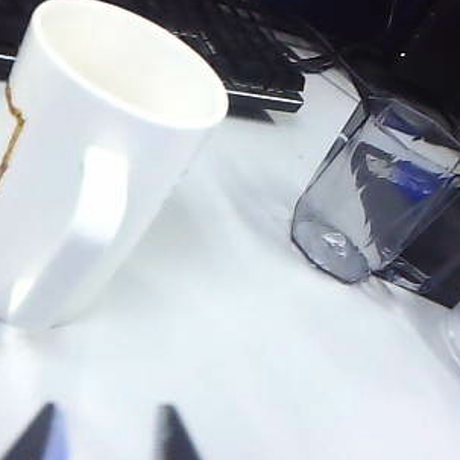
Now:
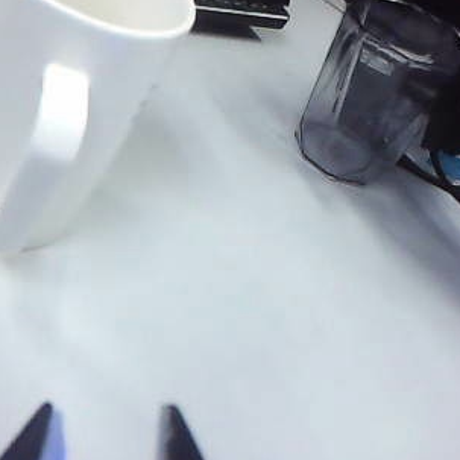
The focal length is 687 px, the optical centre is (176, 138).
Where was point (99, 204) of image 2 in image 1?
[119, 282]
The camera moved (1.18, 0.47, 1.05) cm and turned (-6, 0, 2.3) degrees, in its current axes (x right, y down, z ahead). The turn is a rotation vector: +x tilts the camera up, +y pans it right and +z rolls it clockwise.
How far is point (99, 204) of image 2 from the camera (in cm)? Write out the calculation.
In image 1: (119, 282)
Lens distortion: small
Corrected for the turn = (119, 282) rotated by (6, 0, -2.3) degrees = (124, 210)
Parallax in x = 124 − 99 = 25 px
Pixels from centre = 124 − 176 = -52 px
Depth = (focal length × move right − pixels from centre × move ahead) / parallax = (687 × 1.18 − (-52) × 1.05) / 25 = (810.66 − (-54.6)) / 25 = 865.26 / 25 = 34.6 cm
